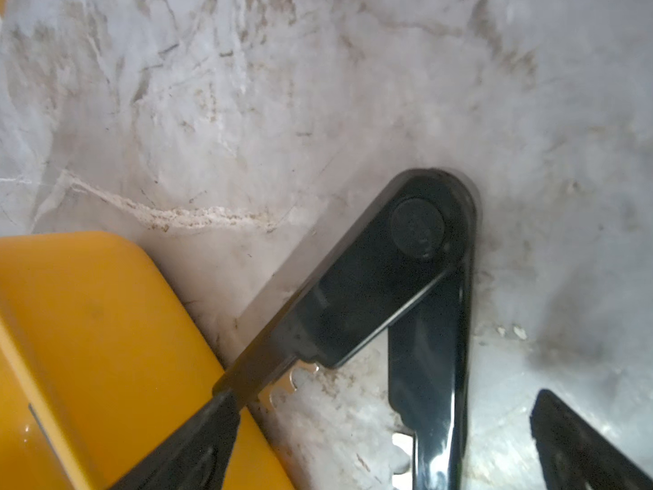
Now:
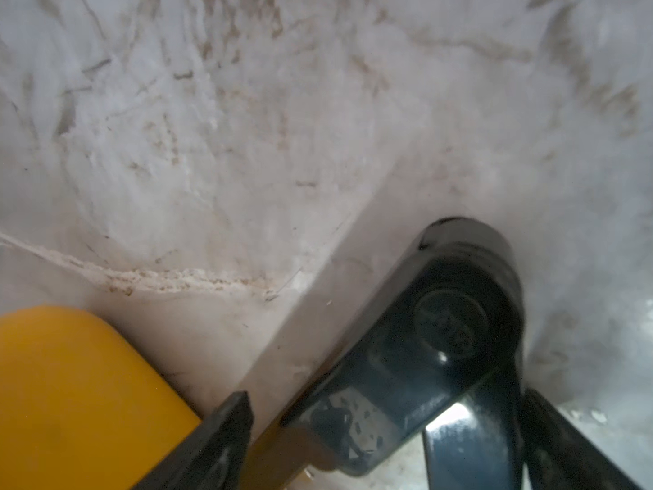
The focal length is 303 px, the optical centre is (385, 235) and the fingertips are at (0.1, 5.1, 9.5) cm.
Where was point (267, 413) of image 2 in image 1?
[256, 331]
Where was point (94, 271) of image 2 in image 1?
[142, 211]
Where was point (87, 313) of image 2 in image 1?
[132, 243]
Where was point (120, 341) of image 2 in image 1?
[153, 267]
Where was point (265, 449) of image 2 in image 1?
[254, 355]
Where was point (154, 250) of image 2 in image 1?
[189, 192]
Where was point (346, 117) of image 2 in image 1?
[335, 81]
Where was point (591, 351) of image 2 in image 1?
[512, 271]
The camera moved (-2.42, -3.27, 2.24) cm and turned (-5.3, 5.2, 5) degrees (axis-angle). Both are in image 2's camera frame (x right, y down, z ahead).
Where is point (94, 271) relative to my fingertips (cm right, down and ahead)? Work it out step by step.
In image 1: (142, 211)
Lens distortion: small
Corrected for the turn = (142, 211) rotated by (5.3, -5.2, -5) degrees = (88, 204)
Parallax in y = 204 - 271 = -67 px
Pixels from centre = 204 - 235 = -31 px
Depth = (focal length * move down - pixels from centre * move ahead) / parallax = (303 * (-3.27) - (-31) * 2.24) / (-67) = (-990.81 - (-69.44)) / (-67) = -921.37 / (-67) = 13.8 cm
Right of the camera = (x - centre x) * depth / focal length = (94 - 385) * 13.8 / 303 = -13.3 cm
Down from the camera = (y - centre y) * depth / focal length = (271 - 235) * 13.8 / 303 = 1.6 cm
Offset = (right, down, depth) - fingertips = (-13.3, 1.6, 13.8) - (0.1, 5.1, 9.5) = (-13.4, -3.5, 4.3) cm
Would closing now pinch that exact spot? no
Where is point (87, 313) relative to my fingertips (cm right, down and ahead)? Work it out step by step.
In image 1: (132, 243)
Lens distortion: small
Corrected for the turn = (132, 243) rotated by (5.3, -5.2, -5) degrees = (82, 240)
Parallax in y = 240 - 313 = -73 px
Pixels from centre = 240 - 235 = 5 px
Depth = (focal length * move down - pixels from centre * move ahead) / parallax = (303 * (-3.27) - 5 * 2.24) / (-73) = (-990.81 - 11.2) / (-73) = -1002.01 / (-73) = 13.7 cm
Right of the camera ≈ -13.5 cm
Down from the camera ≈ 3.3 cm
Offset = (right, down, depth) - fingertips = (-13.5, 3.3, 13.7) - (0.1, 5.1, 9.5) = (-13.6, -1.8, 4.2) cm
Would closing now pinch that exact spot? no
